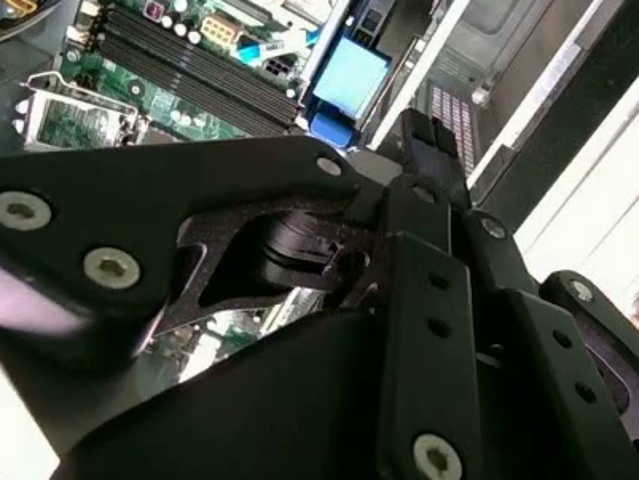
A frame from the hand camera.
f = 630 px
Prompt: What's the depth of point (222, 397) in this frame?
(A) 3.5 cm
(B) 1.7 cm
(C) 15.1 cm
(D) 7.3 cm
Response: (D)

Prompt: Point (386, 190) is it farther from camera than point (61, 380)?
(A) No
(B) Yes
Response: (B)

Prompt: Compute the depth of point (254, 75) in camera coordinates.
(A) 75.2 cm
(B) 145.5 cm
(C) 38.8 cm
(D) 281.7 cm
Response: (C)

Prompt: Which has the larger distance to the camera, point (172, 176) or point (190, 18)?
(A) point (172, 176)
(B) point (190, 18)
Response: (B)

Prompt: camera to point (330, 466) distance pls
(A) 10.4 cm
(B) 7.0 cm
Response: (B)

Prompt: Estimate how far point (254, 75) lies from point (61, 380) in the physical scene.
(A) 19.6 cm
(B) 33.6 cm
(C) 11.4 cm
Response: (B)

